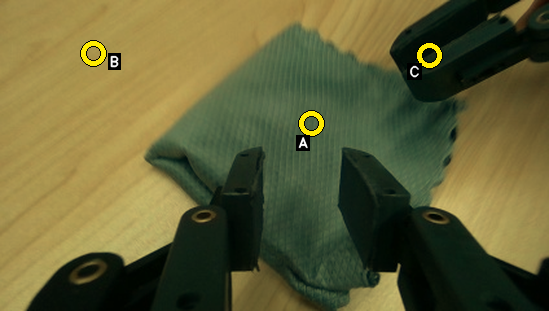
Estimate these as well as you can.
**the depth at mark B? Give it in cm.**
17.6 cm.

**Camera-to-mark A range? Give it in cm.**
15.1 cm.

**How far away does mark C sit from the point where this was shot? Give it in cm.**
12.0 cm.

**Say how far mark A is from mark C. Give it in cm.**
6.2 cm.

